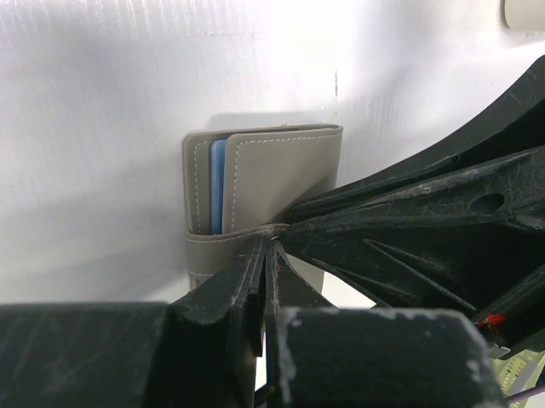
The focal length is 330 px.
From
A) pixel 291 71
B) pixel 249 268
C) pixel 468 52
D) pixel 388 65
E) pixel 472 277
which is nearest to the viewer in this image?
pixel 249 268

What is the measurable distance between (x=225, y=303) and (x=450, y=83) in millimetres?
235

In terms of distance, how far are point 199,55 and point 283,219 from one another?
80 mm

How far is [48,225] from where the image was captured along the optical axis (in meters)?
0.115

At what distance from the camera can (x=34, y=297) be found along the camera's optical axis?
0.120m

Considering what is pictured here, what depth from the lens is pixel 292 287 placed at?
0.291 feet

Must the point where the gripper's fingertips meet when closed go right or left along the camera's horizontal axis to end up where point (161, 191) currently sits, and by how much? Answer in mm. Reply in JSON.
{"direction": "left", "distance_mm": 41}

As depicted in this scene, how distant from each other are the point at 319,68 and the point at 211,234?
0.094m

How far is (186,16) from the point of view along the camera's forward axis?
0.117m

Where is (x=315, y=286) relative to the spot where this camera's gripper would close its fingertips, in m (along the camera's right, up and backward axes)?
(0.029, -0.032, -0.050)

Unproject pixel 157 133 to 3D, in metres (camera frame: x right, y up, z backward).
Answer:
(-0.044, 0.027, -0.126)

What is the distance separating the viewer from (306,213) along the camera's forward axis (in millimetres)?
156

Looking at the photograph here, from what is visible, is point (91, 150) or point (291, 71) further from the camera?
point (291, 71)

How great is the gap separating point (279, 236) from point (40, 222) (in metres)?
0.093

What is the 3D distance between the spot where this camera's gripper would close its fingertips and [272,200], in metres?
0.019

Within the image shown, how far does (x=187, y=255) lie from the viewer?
151mm

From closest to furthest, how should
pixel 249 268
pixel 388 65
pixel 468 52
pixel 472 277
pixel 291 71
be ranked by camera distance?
1. pixel 249 268
2. pixel 472 277
3. pixel 291 71
4. pixel 388 65
5. pixel 468 52

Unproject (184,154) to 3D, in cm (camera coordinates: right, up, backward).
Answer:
(-3.6, 2.1, -13.4)

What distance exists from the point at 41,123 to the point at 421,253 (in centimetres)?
14.0

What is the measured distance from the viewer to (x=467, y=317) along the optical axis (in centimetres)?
12.6

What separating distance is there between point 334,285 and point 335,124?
4.57 inches

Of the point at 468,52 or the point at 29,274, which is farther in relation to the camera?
the point at 468,52

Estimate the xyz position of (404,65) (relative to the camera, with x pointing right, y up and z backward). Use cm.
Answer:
(7.8, 8.3, -19.7)

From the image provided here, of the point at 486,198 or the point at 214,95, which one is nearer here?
the point at 486,198

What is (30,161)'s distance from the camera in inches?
4.14

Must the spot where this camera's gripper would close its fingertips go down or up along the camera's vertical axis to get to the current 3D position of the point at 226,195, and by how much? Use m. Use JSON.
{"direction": "up", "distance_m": 0.020}

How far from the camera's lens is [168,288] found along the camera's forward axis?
15.4 centimetres
